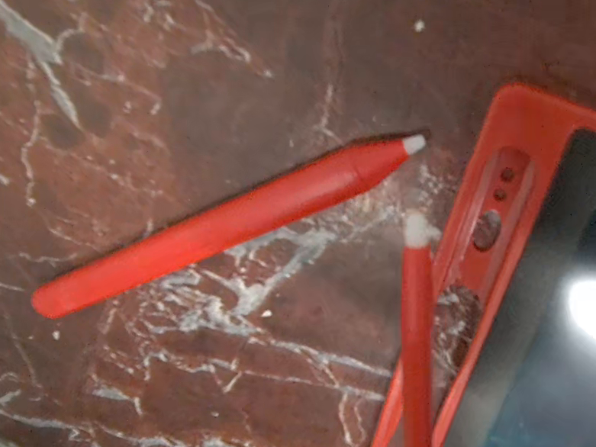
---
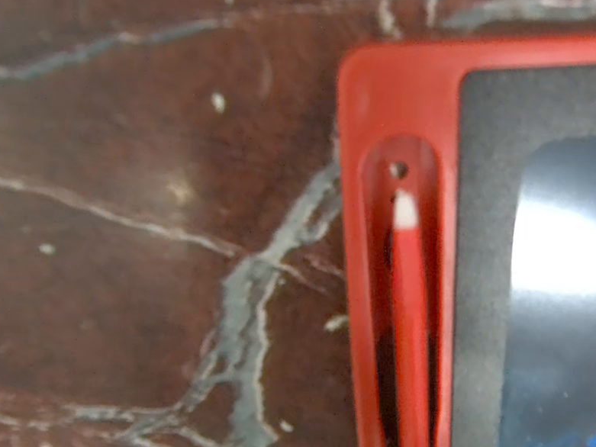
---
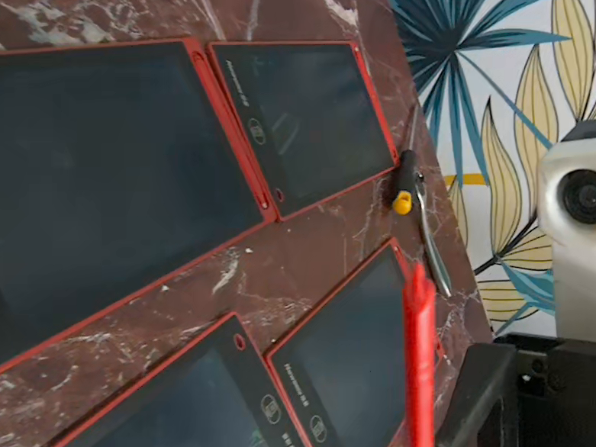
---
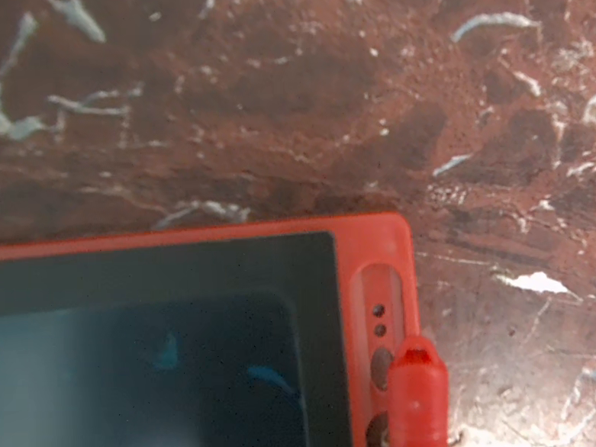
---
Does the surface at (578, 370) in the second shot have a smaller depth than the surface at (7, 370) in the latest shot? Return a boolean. true
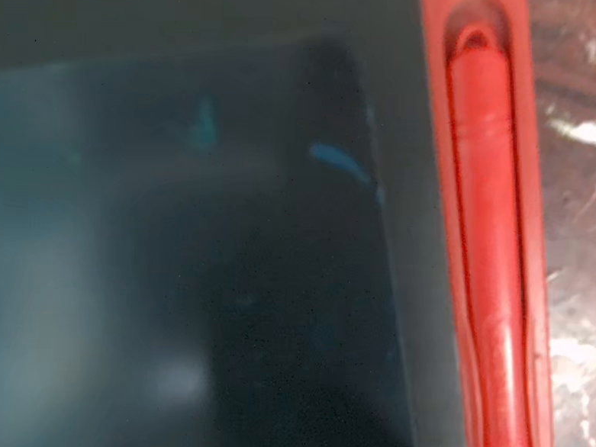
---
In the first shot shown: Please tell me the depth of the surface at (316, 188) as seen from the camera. 4.2 inches
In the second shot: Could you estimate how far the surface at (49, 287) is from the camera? 3.3 inches
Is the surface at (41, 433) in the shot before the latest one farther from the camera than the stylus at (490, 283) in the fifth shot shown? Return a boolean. true
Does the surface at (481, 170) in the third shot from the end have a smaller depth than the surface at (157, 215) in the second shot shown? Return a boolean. false
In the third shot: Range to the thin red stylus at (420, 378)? 2.8 inches
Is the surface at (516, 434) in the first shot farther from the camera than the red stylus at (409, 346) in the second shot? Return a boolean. true
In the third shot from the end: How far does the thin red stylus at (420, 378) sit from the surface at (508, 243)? 28.2 inches
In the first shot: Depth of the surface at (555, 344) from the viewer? 3.9 inches
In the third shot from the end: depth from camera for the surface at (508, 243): 28.5 inches
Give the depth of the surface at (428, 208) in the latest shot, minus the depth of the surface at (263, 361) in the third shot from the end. -12.3 inches
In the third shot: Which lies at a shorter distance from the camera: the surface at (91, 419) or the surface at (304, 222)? the surface at (91, 419)
